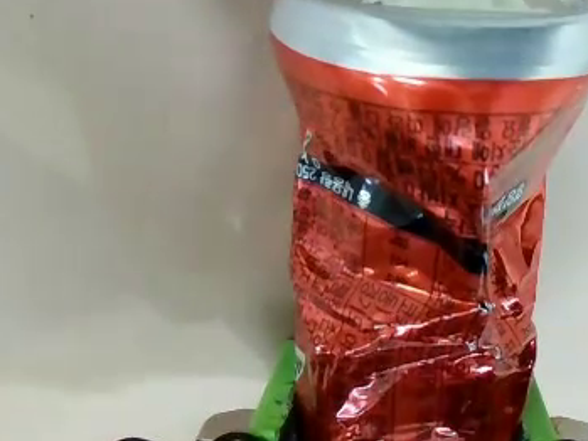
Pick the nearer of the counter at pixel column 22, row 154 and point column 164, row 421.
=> The counter at pixel column 22, row 154.
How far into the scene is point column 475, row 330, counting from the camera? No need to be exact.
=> 10cm.
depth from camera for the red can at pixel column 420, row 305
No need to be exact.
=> 10cm.
